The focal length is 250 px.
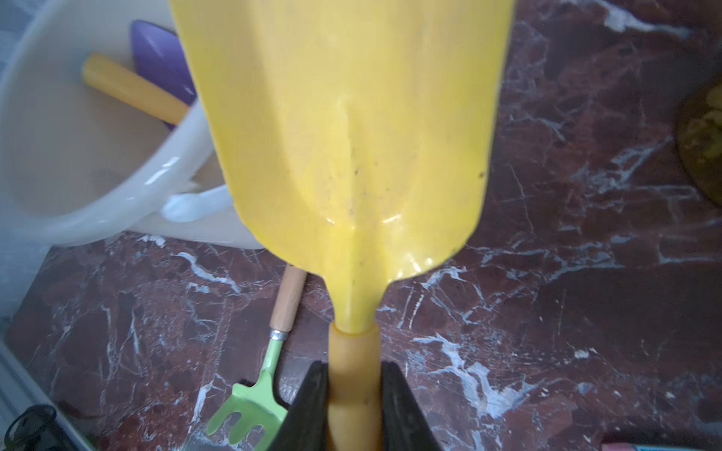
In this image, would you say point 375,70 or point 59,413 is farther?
point 59,413

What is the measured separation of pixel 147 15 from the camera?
0.21 m

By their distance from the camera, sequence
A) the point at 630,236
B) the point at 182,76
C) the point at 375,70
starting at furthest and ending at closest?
1. the point at 182,76
2. the point at 630,236
3. the point at 375,70

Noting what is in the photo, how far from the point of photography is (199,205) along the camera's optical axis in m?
0.12

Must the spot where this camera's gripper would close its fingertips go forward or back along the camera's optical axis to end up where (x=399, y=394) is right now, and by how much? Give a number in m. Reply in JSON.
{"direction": "back", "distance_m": 0.022}

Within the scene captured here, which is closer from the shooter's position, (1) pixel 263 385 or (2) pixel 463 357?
(2) pixel 463 357

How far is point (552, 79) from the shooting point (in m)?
0.25

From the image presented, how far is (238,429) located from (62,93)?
30.1 centimetres

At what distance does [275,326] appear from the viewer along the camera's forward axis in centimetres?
25.2

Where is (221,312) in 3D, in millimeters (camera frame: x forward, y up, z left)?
(298, -93, 154)

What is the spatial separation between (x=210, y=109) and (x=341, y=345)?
0.07 meters

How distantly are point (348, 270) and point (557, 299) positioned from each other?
0.22 meters

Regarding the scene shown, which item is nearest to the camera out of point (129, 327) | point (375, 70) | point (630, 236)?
point (375, 70)

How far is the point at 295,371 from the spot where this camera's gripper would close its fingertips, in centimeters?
19.3

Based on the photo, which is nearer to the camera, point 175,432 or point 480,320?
point 480,320

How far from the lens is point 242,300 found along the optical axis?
29.3 cm

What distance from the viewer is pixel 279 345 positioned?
25.6 cm

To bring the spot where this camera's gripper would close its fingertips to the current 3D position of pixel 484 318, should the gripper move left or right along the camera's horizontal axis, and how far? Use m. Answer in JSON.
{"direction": "right", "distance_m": 0.115}

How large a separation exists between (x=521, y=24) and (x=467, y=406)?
0.36 m

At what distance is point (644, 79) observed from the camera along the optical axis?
228 millimetres

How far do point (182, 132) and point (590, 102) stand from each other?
32.9cm

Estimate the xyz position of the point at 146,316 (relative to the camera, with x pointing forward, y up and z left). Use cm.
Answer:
(33.0, -10.8, 26.8)

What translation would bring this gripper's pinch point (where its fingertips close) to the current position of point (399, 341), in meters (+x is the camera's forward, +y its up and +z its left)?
(0.141, -0.048, -0.043)

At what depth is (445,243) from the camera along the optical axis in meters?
0.07

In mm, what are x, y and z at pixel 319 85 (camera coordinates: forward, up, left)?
(61, 32, 8)

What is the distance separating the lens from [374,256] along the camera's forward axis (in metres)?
0.08

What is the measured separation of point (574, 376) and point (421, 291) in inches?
4.96
